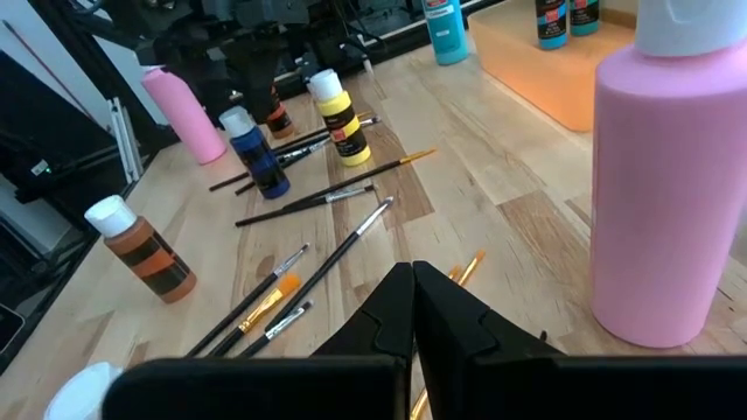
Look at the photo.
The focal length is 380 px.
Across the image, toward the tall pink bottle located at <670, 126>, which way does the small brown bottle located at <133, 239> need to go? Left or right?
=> right
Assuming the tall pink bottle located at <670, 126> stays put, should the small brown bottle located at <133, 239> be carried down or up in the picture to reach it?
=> up
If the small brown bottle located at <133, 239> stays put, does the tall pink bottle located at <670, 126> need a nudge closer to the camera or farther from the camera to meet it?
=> farther
